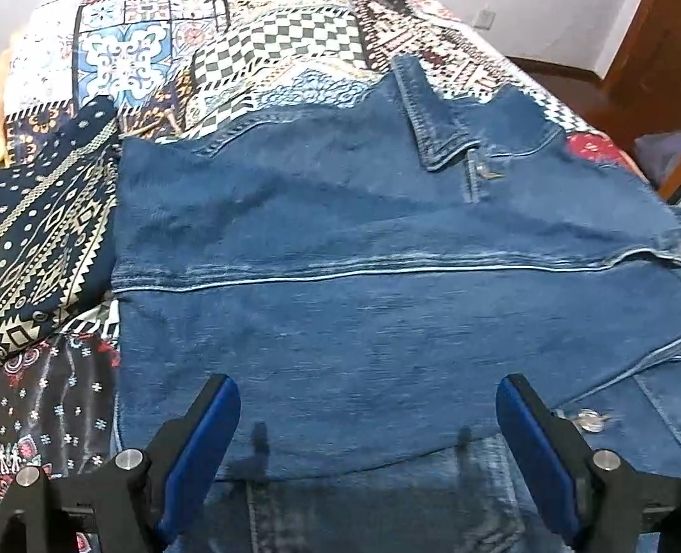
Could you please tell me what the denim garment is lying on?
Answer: The denim garment is lying on a multicolored, patchwork-patterned cover.
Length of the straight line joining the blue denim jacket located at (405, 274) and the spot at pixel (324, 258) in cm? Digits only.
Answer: 4.7
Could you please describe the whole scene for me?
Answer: A blue denim garment with a collar and metal buttons is spread out, partly folded, over a cover with many different patterns. Two gripper fingers with blue inner pads reach in from the bottom of the view. A pale wall and a reddish-brown wooden surface can be seen in the background.
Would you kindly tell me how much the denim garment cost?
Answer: I'm sorry, but I can't tell from the photo how much the denim garment cost.
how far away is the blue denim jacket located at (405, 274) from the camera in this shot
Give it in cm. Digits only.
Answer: 21.9
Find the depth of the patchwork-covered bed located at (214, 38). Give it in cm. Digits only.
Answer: 39.3
